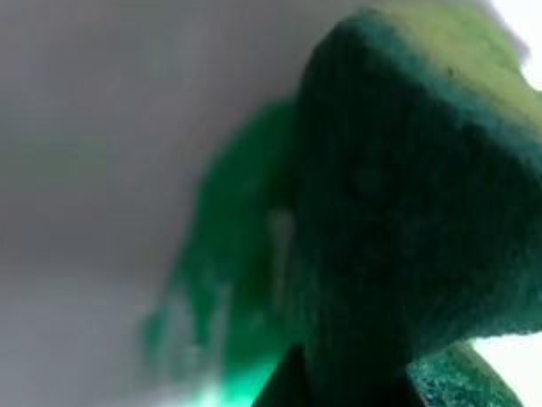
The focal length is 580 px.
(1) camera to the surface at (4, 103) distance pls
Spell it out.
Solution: Nine centimetres
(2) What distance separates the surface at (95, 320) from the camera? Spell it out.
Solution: Ten centimetres
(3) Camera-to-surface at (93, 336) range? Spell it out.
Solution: Ten centimetres
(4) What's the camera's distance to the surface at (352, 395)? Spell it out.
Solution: Eight centimetres
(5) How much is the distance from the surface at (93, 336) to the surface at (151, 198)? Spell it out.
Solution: Three centimetres
